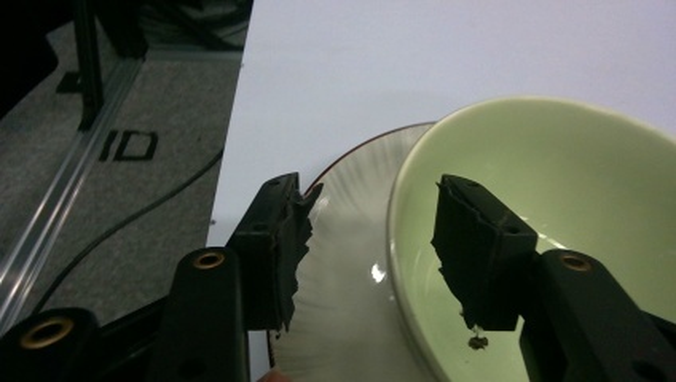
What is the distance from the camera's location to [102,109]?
1.090m

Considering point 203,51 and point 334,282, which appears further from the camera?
point 203,51

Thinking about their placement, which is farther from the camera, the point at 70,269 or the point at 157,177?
the point at 157,177

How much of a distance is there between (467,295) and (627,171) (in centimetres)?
10.4

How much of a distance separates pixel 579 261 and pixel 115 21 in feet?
4.585

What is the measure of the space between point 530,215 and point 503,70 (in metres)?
0.137

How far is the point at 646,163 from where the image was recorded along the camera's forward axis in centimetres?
13.0

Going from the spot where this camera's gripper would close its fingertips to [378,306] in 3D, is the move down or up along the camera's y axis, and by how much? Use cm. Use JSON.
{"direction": "down", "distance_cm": 4.3}

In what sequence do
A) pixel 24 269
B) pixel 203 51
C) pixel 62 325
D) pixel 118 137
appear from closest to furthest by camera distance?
pixel 62 325 < pixel 24 269 < pixel 118 137 < pixel 203 51

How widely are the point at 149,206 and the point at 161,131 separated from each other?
0.879 ft

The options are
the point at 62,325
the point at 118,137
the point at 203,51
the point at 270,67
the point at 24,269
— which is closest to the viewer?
the point at 62,325

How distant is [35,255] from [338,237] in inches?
39.13

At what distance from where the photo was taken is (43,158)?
97.8 centimetres

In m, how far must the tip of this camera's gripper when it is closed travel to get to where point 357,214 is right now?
0.052

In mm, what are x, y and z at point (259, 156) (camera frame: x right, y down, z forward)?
(-45, -20, 199)

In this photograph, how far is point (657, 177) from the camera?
5.17 inches

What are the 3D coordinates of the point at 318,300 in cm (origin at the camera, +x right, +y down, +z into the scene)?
(-0.8, 4.5, 14.3)

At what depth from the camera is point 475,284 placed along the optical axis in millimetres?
81

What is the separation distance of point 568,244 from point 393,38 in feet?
0.628

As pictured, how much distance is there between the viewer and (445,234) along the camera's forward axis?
0.309ft

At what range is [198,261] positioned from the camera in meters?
0.069

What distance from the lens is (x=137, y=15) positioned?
1.156 meters

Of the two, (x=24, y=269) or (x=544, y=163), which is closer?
(x=544, y=163)

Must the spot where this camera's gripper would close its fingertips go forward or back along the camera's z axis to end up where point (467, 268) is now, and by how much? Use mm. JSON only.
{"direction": "back", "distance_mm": 30}

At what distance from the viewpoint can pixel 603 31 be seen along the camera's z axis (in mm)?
294

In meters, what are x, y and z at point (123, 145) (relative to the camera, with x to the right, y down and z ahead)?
(-0.634, -0.135, 1.015)

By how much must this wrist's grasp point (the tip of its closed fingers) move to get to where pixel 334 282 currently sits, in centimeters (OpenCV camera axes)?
(-1.1, 3.2, 3.6)
